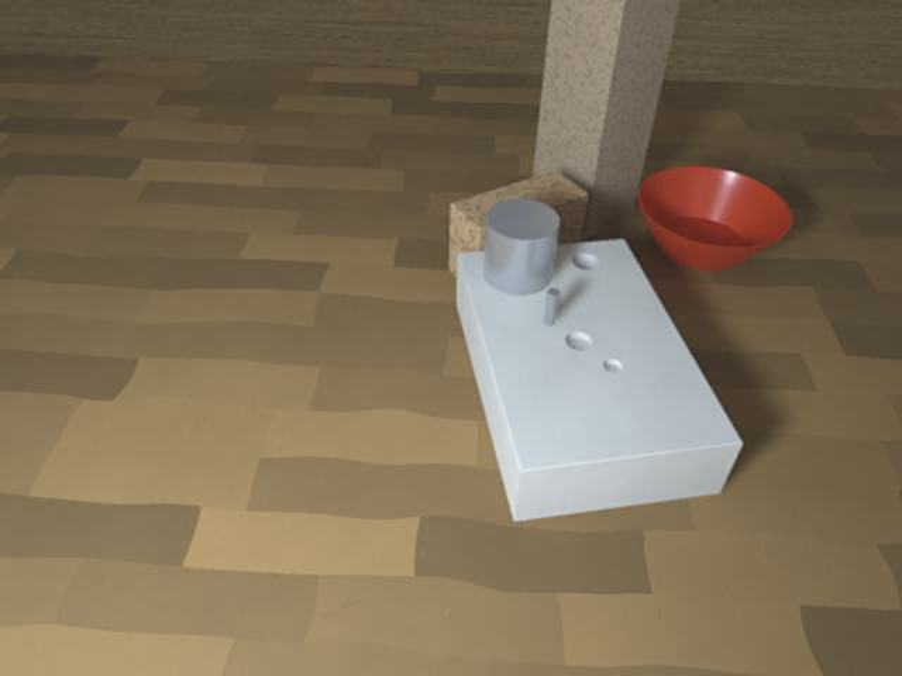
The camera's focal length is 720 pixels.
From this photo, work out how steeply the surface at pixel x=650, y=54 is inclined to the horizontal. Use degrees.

90

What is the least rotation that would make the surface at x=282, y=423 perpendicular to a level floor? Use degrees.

90

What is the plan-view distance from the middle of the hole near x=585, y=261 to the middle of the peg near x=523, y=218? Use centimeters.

5

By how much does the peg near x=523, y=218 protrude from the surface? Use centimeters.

4

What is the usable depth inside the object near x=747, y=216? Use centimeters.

3

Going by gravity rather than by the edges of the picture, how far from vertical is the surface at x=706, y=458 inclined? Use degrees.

0

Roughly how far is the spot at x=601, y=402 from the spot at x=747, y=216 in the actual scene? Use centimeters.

26

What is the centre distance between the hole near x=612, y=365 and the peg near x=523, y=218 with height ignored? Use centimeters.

9

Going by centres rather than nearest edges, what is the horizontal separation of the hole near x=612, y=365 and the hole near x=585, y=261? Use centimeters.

9

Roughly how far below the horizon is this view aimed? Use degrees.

43

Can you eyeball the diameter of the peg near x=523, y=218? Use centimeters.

4

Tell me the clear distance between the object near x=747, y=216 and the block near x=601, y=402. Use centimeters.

4

